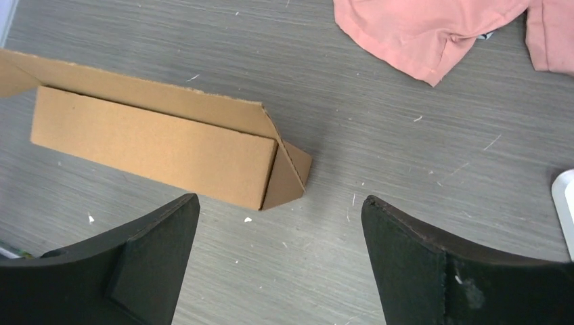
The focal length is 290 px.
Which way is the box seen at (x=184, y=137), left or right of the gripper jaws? Pretty sure it's left.
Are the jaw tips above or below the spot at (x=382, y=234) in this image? The jaw tips appear above the spot at (x=382, y=234) in the image.
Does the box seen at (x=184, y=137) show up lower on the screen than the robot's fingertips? No.
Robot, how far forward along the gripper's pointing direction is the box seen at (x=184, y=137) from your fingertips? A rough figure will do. 4 inches.
